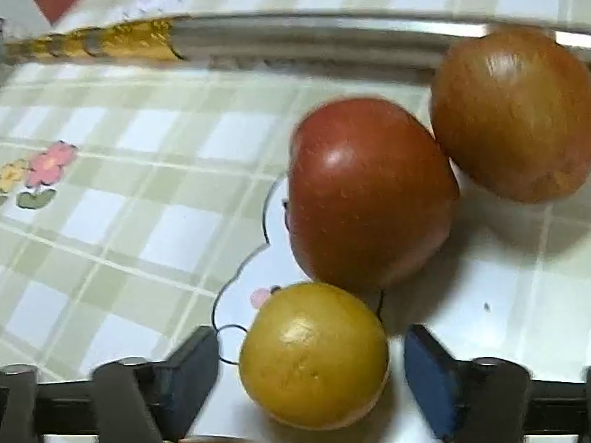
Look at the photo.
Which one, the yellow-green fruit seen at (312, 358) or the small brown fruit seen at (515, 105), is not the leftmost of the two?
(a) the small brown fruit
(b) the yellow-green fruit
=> a
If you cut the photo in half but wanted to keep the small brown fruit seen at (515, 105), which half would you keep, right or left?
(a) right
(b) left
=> a
